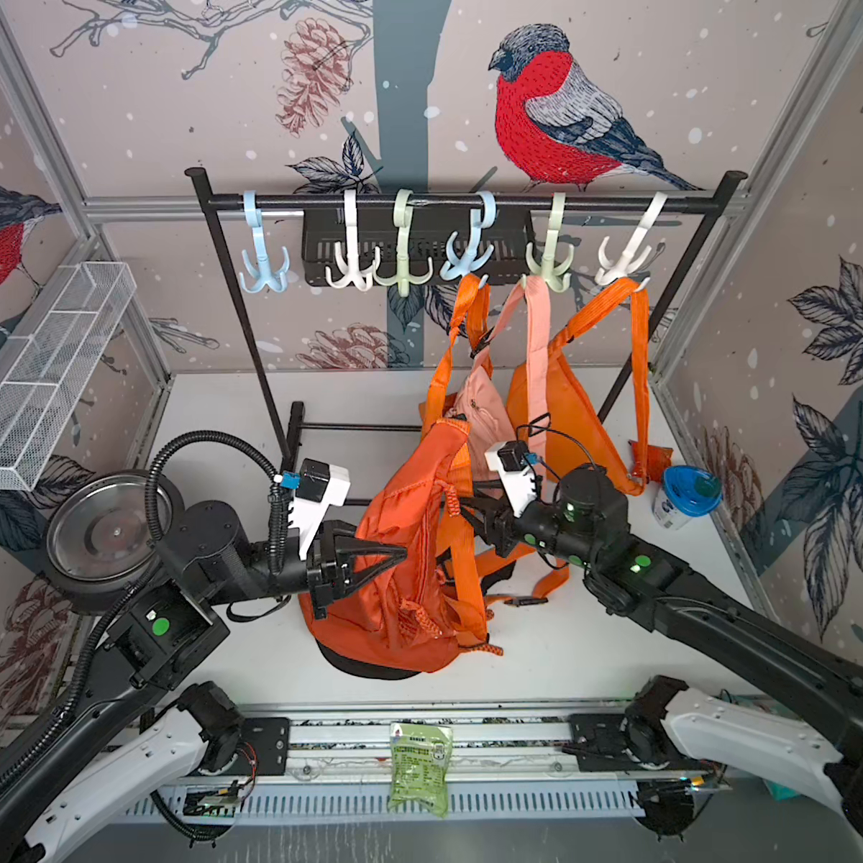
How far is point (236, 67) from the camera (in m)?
0.814
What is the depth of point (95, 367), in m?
0.814
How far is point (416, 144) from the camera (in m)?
0.903
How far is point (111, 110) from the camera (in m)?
0.849
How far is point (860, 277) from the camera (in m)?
0.705
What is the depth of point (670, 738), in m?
0.630
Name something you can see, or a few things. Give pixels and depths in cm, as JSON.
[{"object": "black waist bag", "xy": [363, 668], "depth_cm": 79.9}, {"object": "green snack packet", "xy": [421, 756], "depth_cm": 72.6}, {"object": "aluminium base rail", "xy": [486, 768], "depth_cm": 73.2}, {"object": "white wire mesh basket", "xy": [39, 370], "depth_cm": 79.8}, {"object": "blue lid white bottle", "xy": [688, 491], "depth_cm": 91.2}]
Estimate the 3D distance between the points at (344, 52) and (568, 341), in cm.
56.3
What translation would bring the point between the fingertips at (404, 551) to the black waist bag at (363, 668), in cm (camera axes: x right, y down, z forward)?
-5.3, 24.3, 24.8
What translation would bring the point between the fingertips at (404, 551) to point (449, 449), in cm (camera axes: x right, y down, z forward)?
4.6, -10.8, -1.1
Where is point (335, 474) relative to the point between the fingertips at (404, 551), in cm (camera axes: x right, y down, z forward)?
-6.8, -8.7, -5.0
